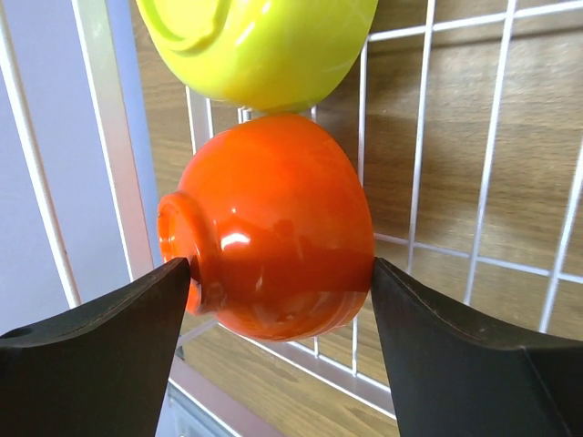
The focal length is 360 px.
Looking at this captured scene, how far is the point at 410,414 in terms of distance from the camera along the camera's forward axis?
0.102 m

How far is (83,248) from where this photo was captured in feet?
1.257

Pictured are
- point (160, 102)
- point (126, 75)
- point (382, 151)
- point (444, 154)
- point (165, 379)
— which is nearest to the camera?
point (165, 379)

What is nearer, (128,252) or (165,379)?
(165,379)

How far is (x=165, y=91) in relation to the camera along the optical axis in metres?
0.317

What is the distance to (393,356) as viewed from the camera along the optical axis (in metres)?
0.118

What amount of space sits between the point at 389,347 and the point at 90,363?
90mm

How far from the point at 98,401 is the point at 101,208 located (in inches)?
13.85

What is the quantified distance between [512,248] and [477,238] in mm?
16

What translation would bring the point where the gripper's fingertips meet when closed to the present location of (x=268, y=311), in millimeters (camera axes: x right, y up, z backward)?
(-3, -13, 21)

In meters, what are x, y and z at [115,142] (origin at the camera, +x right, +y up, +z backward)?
(-0.090, 0.040, -0.178)

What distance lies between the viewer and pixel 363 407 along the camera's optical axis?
270 millimetres

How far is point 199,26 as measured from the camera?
0.129 metres

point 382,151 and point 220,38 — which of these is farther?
point 382,151

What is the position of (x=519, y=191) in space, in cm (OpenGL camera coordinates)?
(10.4, 1.4, -16.2)

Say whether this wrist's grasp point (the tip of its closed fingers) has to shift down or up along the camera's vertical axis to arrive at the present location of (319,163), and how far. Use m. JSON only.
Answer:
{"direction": "up", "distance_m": 0.041}

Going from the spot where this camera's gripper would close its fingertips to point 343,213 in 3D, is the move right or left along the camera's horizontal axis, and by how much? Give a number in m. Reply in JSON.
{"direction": "right", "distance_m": 0.025}

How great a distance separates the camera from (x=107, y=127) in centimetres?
17.4

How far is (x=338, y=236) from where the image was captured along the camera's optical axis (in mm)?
130

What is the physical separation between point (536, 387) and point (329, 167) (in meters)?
0.098

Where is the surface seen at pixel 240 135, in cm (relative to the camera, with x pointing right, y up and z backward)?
(-2.1, 3.4, -14.0)

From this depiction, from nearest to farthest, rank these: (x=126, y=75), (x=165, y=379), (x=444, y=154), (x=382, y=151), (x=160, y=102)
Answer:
(x=165, y=379) < (x=444, y=154) < (x=382, y=151) < (x=160, y=102) < (x=126, y=75)

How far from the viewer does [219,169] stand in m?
0.133

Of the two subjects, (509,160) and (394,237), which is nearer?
(509,160)

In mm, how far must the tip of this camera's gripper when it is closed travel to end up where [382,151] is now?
96

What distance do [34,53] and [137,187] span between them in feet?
0.755

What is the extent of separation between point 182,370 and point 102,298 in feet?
0.428
